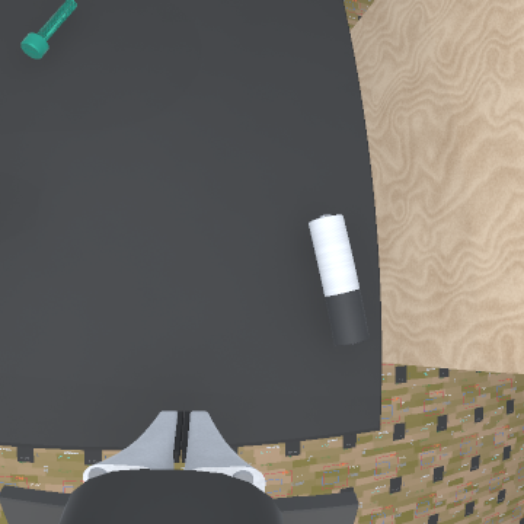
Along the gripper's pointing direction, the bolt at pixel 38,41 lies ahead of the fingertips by 4 centimetres.
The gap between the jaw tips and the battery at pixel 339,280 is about 8 centimetres.
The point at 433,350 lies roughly 44 centimetres from the fingertips.
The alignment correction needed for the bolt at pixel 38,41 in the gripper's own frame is 6 centimetres left and 14 centimetres up.
